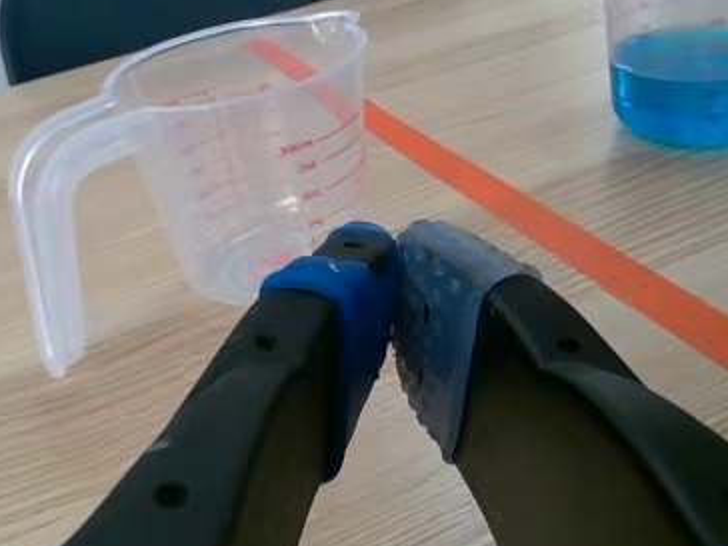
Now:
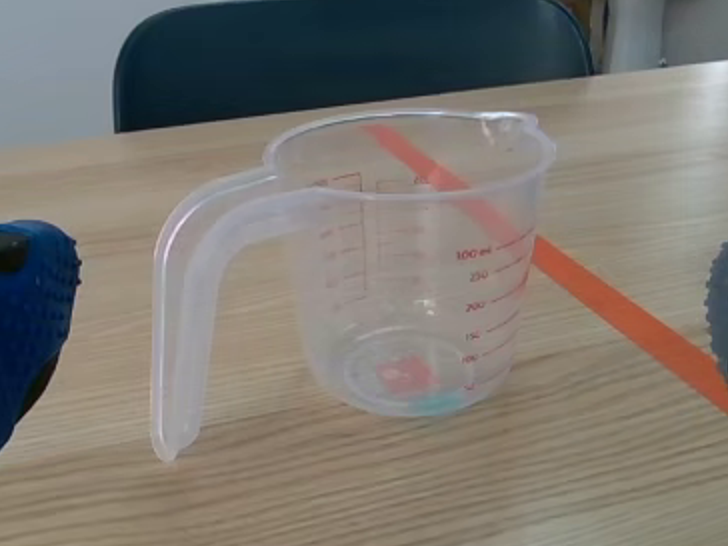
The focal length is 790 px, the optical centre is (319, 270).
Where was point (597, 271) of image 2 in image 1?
[458, 149]
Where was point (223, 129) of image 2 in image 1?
[111, 67]
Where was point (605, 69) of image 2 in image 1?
out of view
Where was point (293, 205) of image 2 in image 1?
[124, 126]
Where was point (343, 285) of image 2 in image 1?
[187, 193]
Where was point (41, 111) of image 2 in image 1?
out of view
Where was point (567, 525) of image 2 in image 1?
hidden
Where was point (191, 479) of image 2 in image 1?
[83, 390]
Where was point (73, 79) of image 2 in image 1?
out of view
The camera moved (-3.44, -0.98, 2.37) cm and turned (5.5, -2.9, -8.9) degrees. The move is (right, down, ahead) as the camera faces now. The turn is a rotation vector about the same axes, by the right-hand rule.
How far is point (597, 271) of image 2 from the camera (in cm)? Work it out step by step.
In image 1: (458, 149)
Lens distortion: small
Without the rotation = (458, 149) rotated by (-5.5, 2.9, 8.9) degrees = (509, 251)
Parallax in x = 509 - 597 = -88 px
Pixels from centre = 509 - 319 = 190 px
Depth = (focal length * move right - pixels from centre * move ahead) / parallax = (790 * (-3.44) - 190 * 2.37) / (-88) = (-2717.6 - 450.3) / (-88) = -3167.9 / (-88) = 36.0 cm
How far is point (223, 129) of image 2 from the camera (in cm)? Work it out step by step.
In image 1: (111, 67)
Lens distortion: small
Without the rotation = (111, 67) rotated by (-5.5, 2.9, 8.9) degrees = (184, 122)
Parallax in x = 184 - 223 = -39 px
Pixels from centre = 184 - 319 = -135 px
Depth = (focal length * move right - pixels from centre * move ahead) / parallax = (790 * (-3.44) - (-135) * 2.37) / (-39) = (-2717.6 - (-319.95)) / (-39) = -2397.65 / (-39) = 61.5 cm
